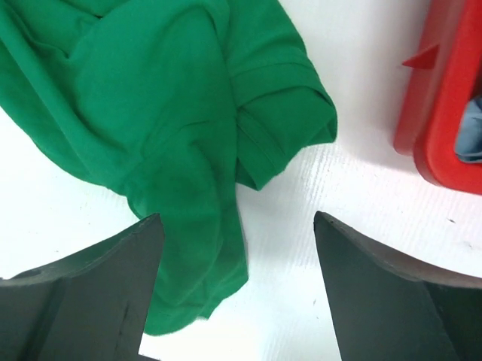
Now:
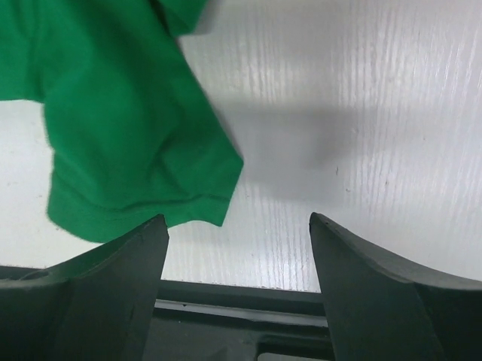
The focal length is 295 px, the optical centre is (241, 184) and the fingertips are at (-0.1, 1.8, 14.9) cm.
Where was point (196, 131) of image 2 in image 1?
[229, 253]
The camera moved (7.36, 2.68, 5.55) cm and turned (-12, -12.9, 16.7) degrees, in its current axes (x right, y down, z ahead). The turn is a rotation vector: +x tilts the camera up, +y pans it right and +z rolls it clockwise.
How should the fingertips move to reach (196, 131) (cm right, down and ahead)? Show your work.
Match in image 1: (229, 253)
Lens distortion: small
Without the rotation = (229, 253) rotated by (12, 12.9, -16.7) degrees = (306, 182)
Shift in x = 306 - 196 = 110 px
Pixels from centre = 306 - 241 = 65 px
Depth = (focal length * move right - pixels from centre * move ahead) / shift = (295 * 7.36 - 65 * 5.55) / 110 = (2171.2 - 360.75) / 110 = 1810.45 / 110 = 16.5 cm
Right of the camera = (x - centre x) * depth / focal length = (196 - 241) * 16.5 / 295 = -2.5 cm
Down from the camera = (y - centre y) * depth / focal length = (131 - 184) * 16.5 / 295 = -3.0 cm
From the fingertips = (right, down, depth) - fingertips = (-2.5, -3.0, 16.5) - (-0.1, 1.8, 14.9) = (-2.4, -4.8, 1.6) cm
Between the fingers? no
